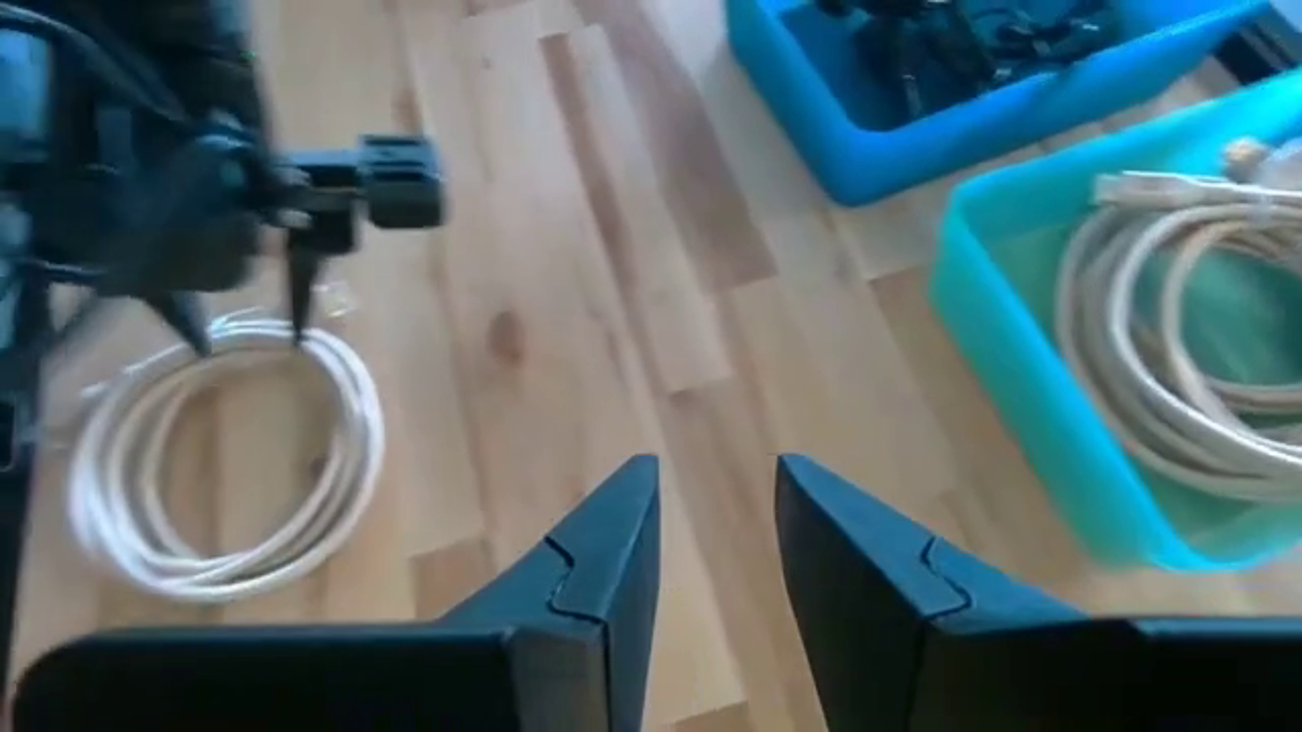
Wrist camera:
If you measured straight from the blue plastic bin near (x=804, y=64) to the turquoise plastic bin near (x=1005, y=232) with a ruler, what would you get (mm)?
141

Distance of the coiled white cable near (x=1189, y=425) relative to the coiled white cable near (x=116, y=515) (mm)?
487

